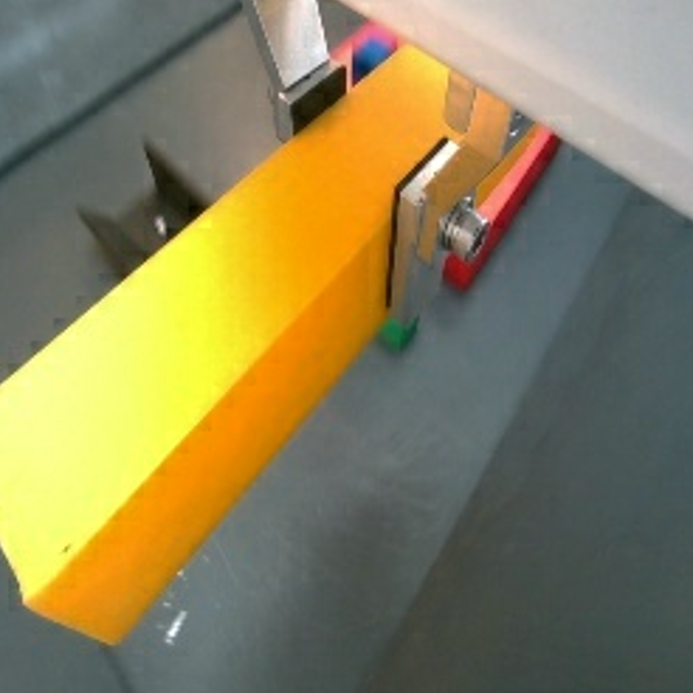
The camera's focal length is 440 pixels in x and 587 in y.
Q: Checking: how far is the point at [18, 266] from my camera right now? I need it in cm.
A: 42.5 cm
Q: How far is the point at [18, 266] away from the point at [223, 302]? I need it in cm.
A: 43.6 cm
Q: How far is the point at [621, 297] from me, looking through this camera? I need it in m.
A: 0.374 m
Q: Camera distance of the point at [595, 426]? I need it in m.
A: 0.304 m
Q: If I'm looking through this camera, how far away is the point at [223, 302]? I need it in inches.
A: 4.3 in
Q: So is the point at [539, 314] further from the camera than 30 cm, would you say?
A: yes
